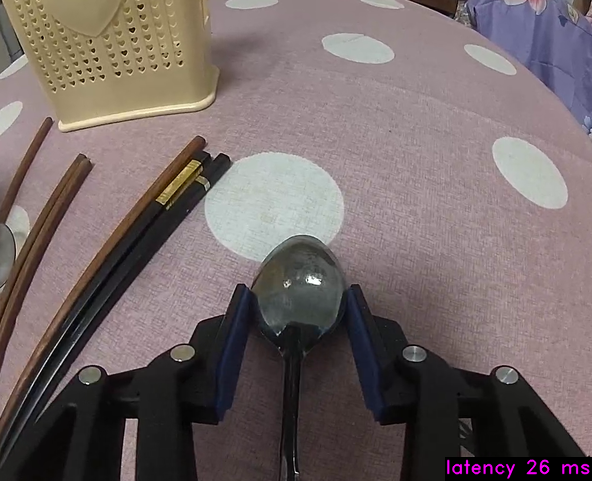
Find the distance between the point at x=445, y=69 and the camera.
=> Somewhere near 24.5cm.
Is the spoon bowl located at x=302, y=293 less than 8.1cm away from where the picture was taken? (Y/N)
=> N
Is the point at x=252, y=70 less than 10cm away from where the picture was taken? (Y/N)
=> N
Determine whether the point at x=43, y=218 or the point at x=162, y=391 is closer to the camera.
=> The point at x=162, y=391 is closer.
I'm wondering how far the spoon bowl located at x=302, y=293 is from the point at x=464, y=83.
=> Around 25.1cm.
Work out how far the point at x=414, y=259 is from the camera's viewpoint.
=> The depth is 14.3cm.
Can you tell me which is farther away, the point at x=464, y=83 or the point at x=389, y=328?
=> The point at x=464, y=83, I'd say.
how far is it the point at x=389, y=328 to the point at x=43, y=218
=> I get 18.5cm.
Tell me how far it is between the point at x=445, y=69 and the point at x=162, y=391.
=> The distance is about 31.7cm.
